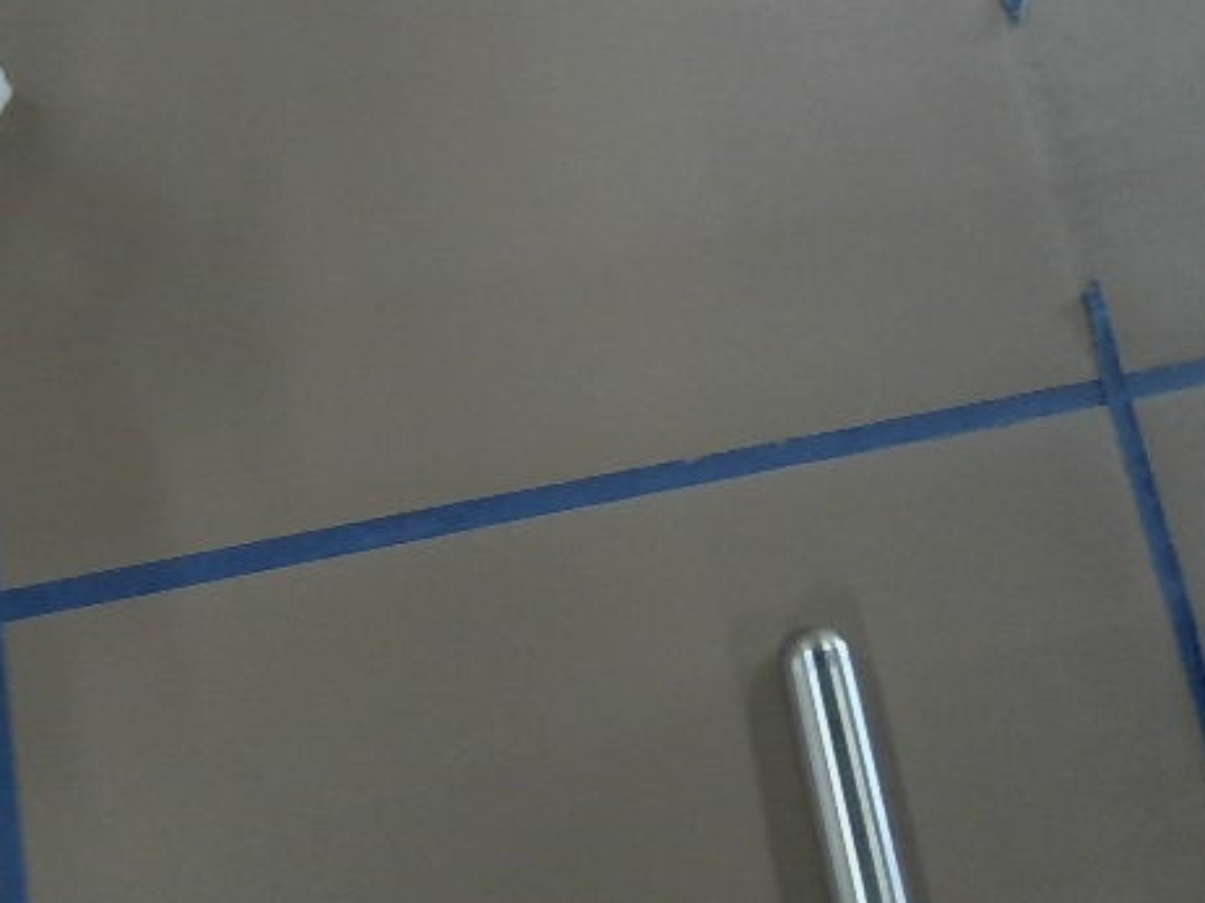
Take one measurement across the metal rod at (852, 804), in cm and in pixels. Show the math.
Physical size ~ 2.3 cm
Endpoints: (818, 813), (884, 797)
Apparent size = sqrt((884 - 818)**2 + (813 - 797)**2) = 68 px
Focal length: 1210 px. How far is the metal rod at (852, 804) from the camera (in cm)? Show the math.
Distance from the camera = focal length * physical size / apparent size = 1210 * 2.3 / 68 = 40.9 cm
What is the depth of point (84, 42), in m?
0.422
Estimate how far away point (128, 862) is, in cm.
37.0
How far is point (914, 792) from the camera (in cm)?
40.7
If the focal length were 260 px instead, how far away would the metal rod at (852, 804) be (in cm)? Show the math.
Distance from the camera = focal length * physical size / apparent size = 260 * 2.3 / 68 = 8.8 cm
